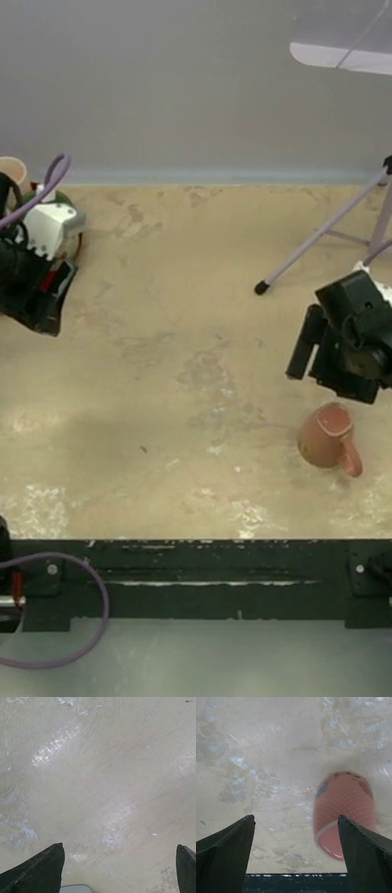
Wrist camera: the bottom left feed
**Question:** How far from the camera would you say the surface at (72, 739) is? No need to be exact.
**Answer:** 322 millimetres.

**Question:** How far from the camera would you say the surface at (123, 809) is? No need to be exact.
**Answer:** 351 millimetres.

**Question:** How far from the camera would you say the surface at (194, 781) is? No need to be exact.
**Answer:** 333 millimetres.

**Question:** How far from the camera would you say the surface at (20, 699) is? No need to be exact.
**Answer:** 309 millimetres.

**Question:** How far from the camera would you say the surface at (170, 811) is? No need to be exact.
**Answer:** 349 millimetres.

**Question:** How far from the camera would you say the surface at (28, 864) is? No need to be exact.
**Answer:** 112 millimetres.

